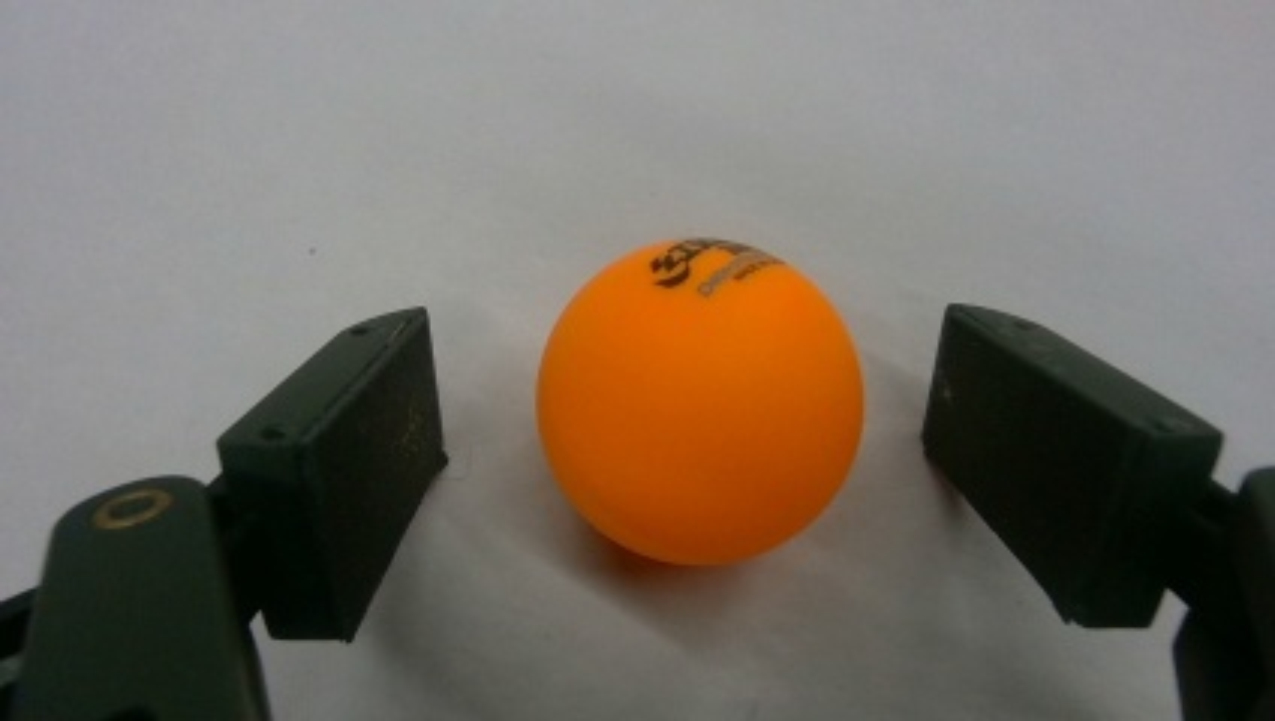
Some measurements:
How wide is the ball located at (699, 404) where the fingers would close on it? about 40 mm
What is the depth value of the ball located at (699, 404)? about 73 mm
